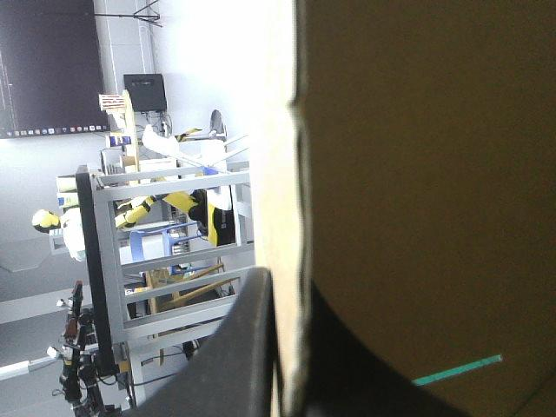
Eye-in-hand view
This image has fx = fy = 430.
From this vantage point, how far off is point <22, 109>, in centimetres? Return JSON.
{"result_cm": 477.0}

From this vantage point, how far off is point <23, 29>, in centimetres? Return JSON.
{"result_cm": 466.9}

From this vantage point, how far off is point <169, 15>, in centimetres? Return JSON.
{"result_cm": 475.1}

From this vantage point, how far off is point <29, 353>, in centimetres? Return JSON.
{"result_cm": 423.6}

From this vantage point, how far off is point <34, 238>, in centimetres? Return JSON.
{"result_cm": 497.1}

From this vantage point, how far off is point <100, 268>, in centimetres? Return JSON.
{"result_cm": 177.0}

